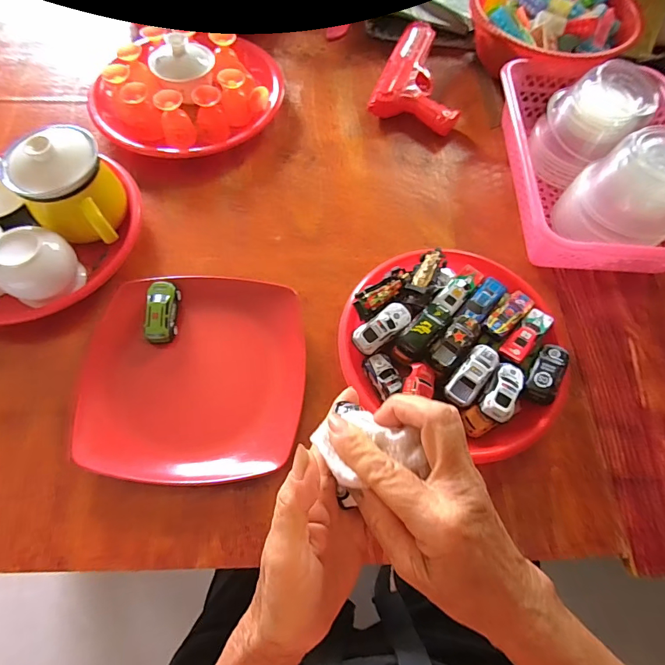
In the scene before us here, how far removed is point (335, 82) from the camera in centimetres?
62.0

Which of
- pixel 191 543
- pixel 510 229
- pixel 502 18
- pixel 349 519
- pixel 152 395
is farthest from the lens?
pixel 502 18

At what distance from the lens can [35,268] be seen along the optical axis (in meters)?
0.400

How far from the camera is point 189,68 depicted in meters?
0.535

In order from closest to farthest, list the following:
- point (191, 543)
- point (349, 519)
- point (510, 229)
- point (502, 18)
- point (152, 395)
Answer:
point (349, 519) < point (191, 543) < point (152, 395) < point (510, 229) < point (502, 18)

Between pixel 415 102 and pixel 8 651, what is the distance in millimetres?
1130

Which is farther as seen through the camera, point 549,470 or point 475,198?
point 475,198

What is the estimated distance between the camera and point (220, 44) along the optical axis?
0.570 m

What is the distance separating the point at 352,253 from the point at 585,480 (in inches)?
13.25

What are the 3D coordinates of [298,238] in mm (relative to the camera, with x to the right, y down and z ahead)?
(-41, -114, 494)

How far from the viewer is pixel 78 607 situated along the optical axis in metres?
0.732

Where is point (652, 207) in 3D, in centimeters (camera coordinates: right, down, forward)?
(33.2, -13.0, 42.3)

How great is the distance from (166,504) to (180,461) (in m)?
0.038

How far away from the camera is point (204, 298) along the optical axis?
17.54 inches

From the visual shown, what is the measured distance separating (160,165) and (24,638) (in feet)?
2.788

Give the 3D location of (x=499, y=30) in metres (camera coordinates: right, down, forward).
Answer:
(0.228, -0.411, 0.557)

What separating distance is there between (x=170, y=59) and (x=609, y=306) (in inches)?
24.52

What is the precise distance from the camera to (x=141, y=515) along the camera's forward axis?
36.0cm

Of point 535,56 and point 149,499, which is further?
point 535,56

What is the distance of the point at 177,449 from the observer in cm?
38.1

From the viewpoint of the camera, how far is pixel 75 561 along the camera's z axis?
34.6 centimetres

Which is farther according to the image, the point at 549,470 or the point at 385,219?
the point at 385,219

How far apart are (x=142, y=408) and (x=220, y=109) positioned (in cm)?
40.1
